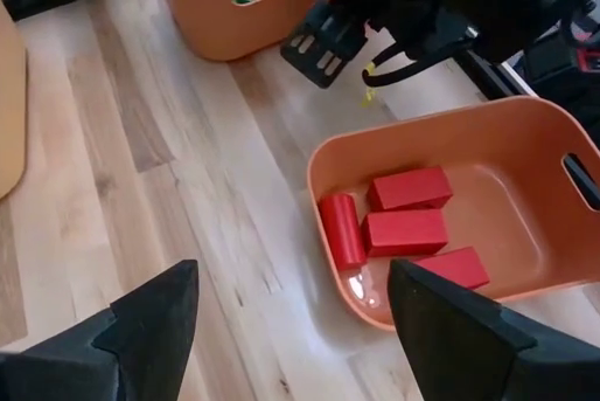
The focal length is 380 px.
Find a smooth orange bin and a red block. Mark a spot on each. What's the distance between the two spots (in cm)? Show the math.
Smooth orange bin: pixel (546, 241), depth ≈ 30.9 cm
Red block: pixel (402, 233), depth ≈ 30.3 cm
Offset across the image ≈ 12.3 cm
Depth offset = 30.9 - 30.3 = 0.6 cm
Straight-line distance = √(offset across the image² + depth offset²) = √(12.3² + 0.6²) = 12.3 cm
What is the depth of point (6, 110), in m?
0.373
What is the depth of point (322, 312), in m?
0.313
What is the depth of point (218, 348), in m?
0.308
